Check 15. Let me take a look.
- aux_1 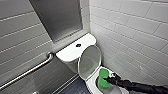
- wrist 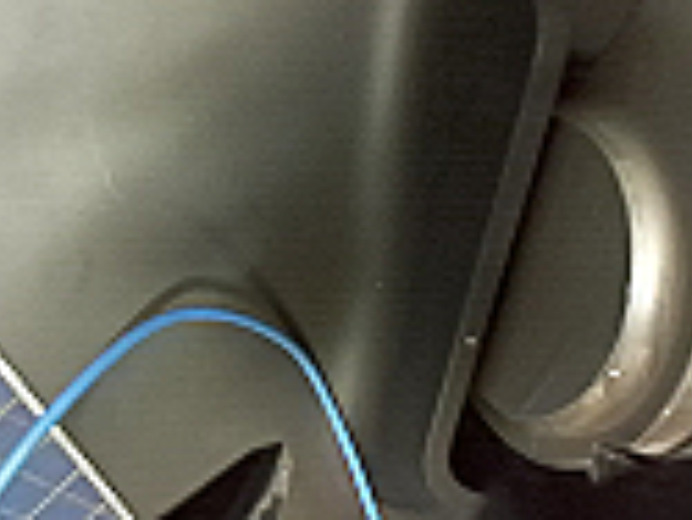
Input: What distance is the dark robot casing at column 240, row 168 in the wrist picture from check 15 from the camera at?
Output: 167 mm.
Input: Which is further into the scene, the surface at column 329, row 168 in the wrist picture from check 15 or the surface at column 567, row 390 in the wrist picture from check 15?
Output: The surface at column 329, row 168 in the wrist picture from check 15.
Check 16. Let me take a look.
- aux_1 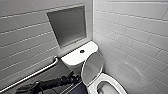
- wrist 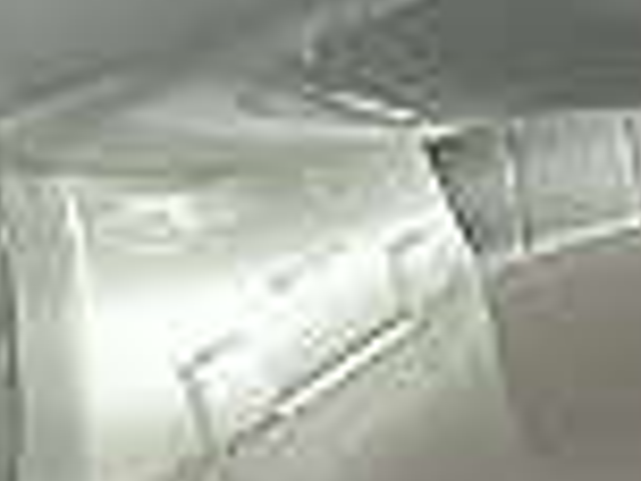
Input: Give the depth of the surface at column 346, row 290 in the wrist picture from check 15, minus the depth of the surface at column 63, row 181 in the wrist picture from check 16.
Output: -75 mm.
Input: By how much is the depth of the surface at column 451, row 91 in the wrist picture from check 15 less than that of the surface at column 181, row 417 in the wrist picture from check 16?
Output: 120 mm.
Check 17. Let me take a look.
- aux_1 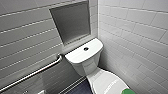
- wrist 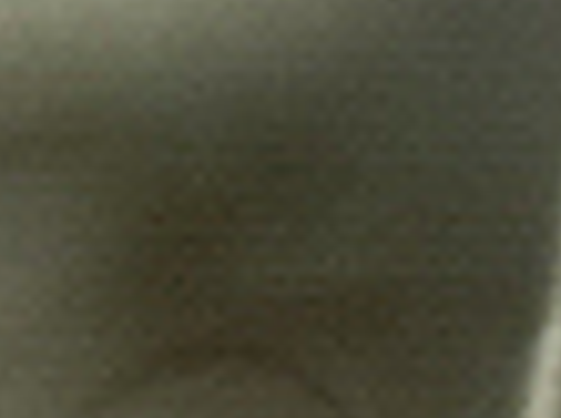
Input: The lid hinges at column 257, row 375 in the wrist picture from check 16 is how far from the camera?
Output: 312 mm.
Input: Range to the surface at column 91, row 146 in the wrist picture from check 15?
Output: 153 mm.
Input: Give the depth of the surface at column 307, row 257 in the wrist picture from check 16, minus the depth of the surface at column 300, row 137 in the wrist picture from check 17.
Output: 143 mm.
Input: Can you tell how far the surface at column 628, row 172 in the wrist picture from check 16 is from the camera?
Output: 518 mm.
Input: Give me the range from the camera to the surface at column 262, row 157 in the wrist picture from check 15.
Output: 167 mm.
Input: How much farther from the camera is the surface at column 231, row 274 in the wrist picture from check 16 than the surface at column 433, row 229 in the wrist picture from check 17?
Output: 95 mm.
